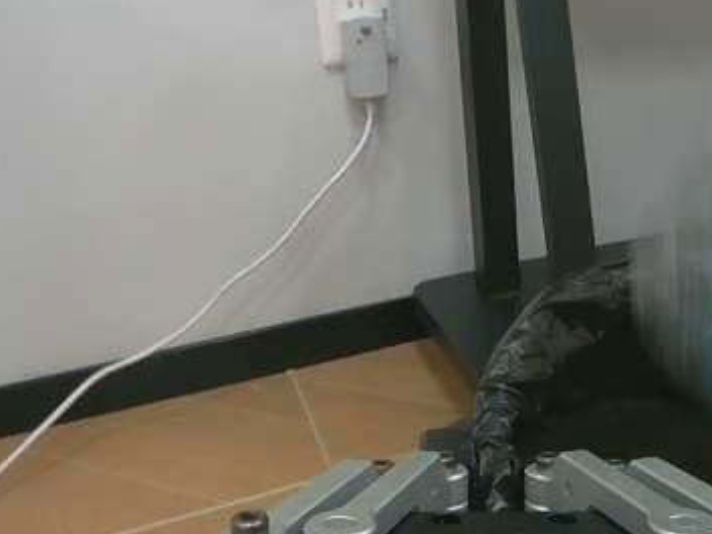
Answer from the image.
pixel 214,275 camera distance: 0.926 m
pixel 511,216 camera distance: 0.854 m
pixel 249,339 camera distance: 0.956 m
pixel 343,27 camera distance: 0.842 m
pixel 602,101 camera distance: 0.972 m
